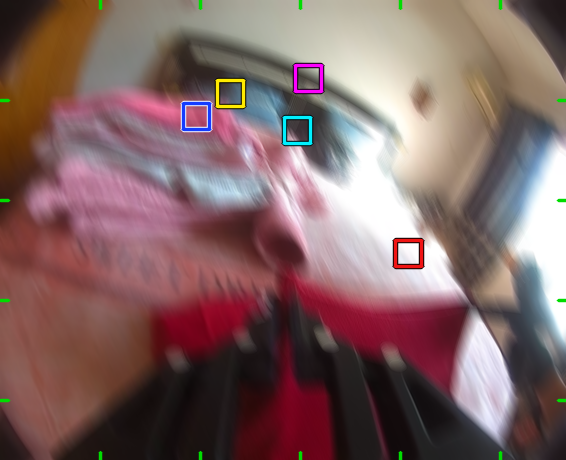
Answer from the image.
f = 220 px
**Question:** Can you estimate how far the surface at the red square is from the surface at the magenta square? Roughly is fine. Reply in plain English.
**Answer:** A string stretched from the surface at the magenta square to the surface at the red square would measure 1343 millimeters.

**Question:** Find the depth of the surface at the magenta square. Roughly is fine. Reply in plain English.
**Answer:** Measured from the camera, the surface at the magenta square is 1234 millimeters away.

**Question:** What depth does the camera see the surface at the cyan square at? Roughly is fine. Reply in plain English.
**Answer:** From the lens, the surface at the cyan square is about 1401 millimeters away.

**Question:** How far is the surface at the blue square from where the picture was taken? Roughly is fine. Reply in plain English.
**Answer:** The distance between the camera and the surface at the blue square comes out to 282 millimeters.

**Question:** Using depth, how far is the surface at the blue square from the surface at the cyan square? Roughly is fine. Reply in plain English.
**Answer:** As the crow flies, the surface at the blue square to the surface at the cyan square is 1287 millimeters.

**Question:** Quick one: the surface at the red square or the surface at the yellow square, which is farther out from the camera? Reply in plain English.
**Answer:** Measured from the camera, the farther of the surface at the yellow square and the surface at the red square is the surface at the yellow square.

